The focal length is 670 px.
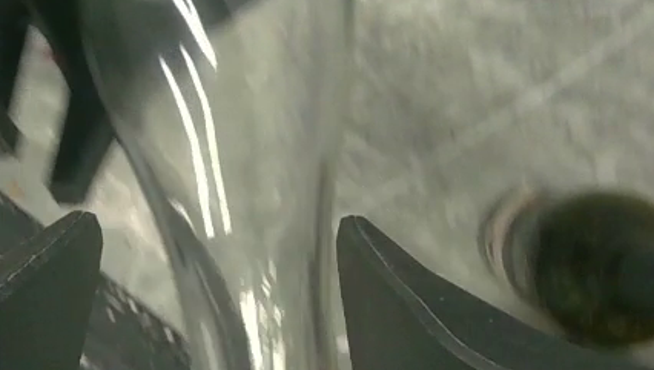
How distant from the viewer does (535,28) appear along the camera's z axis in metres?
0.518

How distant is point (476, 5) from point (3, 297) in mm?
486

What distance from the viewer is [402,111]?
20.71 inches

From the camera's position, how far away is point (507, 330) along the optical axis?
0.084m

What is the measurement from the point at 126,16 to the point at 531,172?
1.223 ft

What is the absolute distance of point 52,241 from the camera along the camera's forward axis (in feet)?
0.372

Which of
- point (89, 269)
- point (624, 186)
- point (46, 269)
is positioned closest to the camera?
point (46, 269)

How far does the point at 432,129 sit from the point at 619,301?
24.7 cm

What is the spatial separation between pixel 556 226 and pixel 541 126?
0.203 m

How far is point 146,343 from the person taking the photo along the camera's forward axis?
541 mm

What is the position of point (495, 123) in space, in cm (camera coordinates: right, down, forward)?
(12.5, -4.7, 52.1)

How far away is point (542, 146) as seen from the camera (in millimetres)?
518

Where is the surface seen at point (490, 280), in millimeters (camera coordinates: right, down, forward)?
(119, 70, 522)

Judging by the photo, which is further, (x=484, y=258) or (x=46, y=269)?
(x=484, y=258)

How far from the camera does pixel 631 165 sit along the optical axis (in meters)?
0.514

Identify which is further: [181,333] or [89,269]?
[181,333]

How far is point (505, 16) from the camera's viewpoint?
520 millimetres

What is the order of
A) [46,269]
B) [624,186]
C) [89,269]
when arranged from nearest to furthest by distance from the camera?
[46,269]
[89,269]
[624,186]

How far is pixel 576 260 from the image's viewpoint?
31.9cm

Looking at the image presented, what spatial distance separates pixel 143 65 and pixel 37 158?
1.228 ft

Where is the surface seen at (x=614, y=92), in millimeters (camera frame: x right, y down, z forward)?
(208, -69, 514)

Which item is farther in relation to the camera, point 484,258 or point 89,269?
point 484,258

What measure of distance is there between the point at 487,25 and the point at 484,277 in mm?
190
